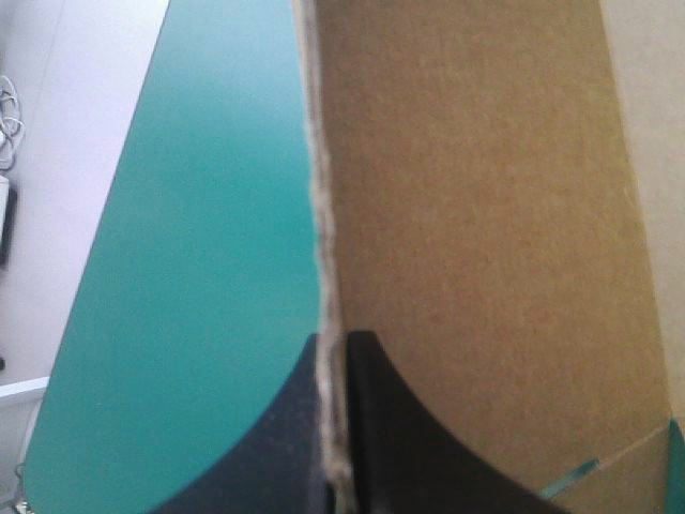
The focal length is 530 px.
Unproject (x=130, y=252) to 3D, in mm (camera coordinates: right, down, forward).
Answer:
(-195, 20, 498)

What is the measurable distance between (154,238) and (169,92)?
0.430 feet

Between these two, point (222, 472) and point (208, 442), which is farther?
point (208, 442)

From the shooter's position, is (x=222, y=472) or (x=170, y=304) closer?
(x=222, y=472)

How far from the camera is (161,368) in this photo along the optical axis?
0.471 metres

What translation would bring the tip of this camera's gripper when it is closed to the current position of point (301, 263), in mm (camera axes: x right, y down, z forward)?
(-29, -7, 270)

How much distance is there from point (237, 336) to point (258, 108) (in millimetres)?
182

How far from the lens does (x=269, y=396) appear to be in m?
0.404

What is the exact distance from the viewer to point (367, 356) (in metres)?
0.102

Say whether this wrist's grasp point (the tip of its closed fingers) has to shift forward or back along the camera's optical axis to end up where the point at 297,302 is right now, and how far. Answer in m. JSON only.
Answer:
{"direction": "forward", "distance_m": 0.272}

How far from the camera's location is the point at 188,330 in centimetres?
45.3

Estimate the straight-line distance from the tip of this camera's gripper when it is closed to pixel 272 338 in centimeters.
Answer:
29.4

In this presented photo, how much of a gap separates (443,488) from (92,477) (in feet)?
1.843

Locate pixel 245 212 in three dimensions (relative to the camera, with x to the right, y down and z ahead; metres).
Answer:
(-0.074, -0.014, 0.422)

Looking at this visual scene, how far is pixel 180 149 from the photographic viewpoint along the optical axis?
46.4 centimetres

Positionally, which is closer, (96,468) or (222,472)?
(222,472)

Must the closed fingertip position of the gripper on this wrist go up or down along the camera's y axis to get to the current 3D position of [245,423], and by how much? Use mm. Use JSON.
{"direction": "down", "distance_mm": 120}

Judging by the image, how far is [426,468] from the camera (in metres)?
0.067

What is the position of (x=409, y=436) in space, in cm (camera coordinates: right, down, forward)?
(1.0, 2.9, 7.6)

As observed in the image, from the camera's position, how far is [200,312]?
446mm

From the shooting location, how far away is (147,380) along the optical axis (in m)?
0.480

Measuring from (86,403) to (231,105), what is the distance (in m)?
0.332

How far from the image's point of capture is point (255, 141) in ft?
1.372

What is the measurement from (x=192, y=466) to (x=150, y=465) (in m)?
0.054
